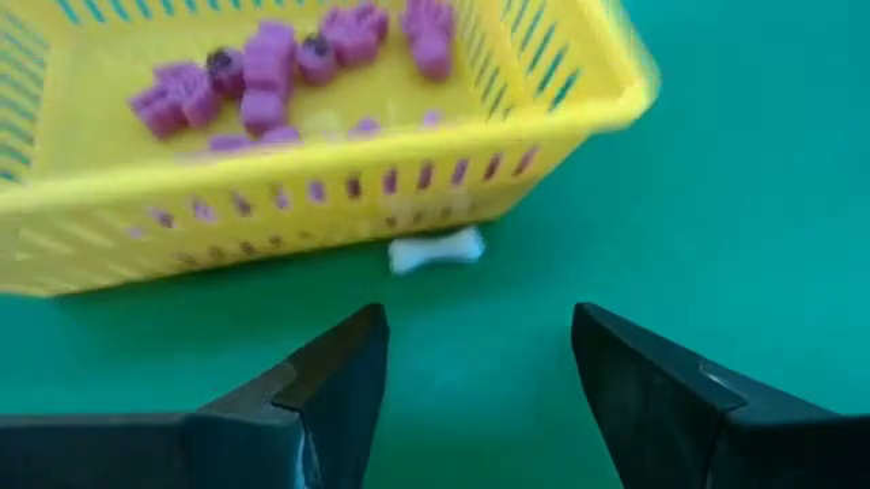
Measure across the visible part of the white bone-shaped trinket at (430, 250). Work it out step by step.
Physical span: about 2.8 cm
Edge pixels: (389, 258), (483, 242)
Span in the image = sqrt((483 - 389)^2 + (258 - 242)^2) = 95 px
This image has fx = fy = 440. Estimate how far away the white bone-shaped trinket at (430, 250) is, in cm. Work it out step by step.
Depth = focal length * physical span / span in the image = 440 * 2.8 / 95 = 13.0 cm
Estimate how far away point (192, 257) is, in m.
0.11
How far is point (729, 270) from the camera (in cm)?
13.7
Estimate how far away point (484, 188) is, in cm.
10.9
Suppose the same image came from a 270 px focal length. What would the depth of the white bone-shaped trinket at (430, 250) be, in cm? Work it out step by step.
Depth = focal length * physical span / span in the image = 270 * 2.8 / 95 = 8.0 cm
